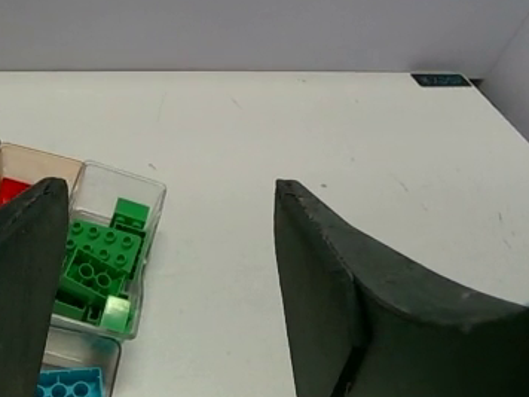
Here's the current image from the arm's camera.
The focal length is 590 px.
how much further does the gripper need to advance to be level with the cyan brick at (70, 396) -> 34 millimetres
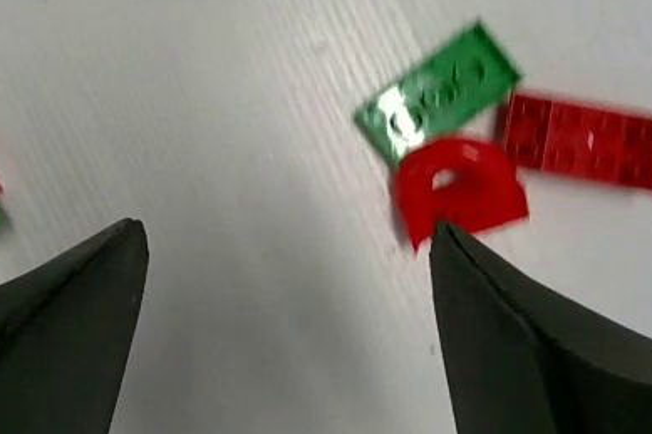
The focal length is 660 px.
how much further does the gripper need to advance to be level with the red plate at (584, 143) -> 89 millimetres
